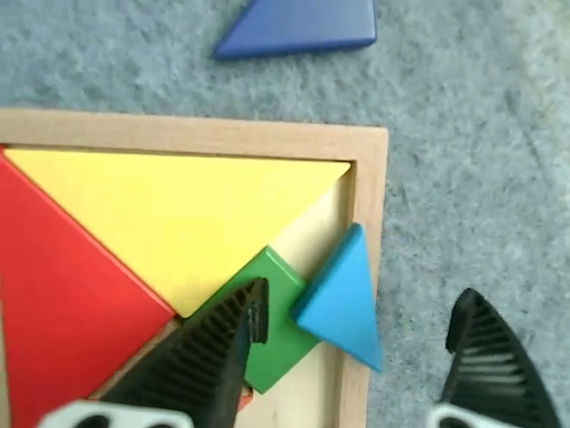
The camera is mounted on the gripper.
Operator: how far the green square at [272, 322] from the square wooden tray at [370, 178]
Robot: approx 5 centimetres
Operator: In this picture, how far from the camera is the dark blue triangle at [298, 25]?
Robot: Roughly 11 centimetres from the viewpoint.
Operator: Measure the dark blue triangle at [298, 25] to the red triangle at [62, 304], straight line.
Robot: Around 10 centimetres, point to point.
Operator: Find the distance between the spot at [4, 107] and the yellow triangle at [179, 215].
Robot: Around 5 centimetres, point to point.
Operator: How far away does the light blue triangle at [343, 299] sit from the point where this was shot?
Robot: Somewhere near 12 centimetres.
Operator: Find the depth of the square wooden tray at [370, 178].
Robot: The depth is 12 centimetres.
